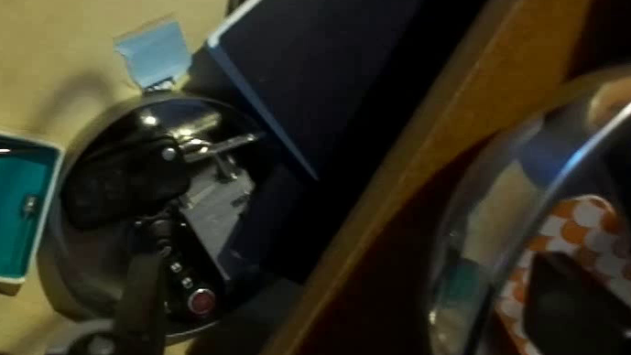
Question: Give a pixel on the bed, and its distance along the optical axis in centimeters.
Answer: not in frame

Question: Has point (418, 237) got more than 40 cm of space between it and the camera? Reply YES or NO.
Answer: NO

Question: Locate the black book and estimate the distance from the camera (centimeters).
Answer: (326, 45), 32.6 cm

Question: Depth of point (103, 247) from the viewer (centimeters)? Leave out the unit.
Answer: 33.4

